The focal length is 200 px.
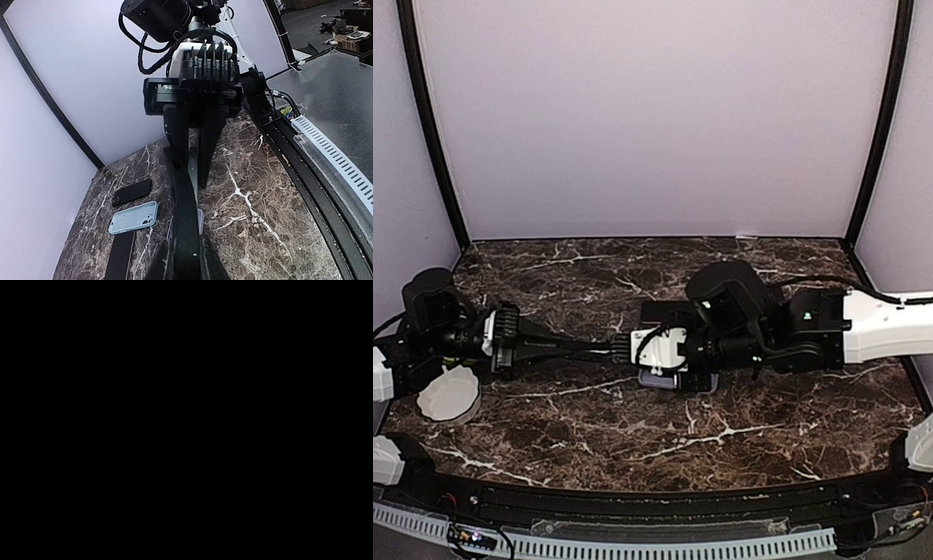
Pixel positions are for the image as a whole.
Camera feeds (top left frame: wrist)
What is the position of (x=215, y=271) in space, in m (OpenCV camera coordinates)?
(0.013, 0.048, 0.062)

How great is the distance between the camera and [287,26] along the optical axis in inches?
162.49

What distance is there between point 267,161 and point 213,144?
0.975 feet

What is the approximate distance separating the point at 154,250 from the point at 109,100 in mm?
644

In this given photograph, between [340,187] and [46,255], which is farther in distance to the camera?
[46,255]

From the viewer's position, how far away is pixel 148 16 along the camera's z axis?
0.557 feet

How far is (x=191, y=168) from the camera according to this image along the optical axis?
17.8 cm

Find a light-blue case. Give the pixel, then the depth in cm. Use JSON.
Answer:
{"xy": [133, 218], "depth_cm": 49.4}

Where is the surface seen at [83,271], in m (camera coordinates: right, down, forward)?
(-0.258, 0.346, 0.405)

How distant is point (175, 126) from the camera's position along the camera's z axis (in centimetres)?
17.9

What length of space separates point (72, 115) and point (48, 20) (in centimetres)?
45.8

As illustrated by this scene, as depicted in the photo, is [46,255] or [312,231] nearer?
[312,231]

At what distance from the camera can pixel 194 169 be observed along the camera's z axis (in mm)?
178

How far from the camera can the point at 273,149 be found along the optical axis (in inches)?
17.39

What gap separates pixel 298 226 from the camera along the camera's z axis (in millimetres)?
270

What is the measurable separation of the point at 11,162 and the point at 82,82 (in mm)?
445

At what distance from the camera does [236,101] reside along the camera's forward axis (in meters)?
0.20

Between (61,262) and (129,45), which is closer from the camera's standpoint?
(61,262)

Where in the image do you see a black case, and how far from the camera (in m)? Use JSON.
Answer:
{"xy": [131, 191], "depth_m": 0.595}
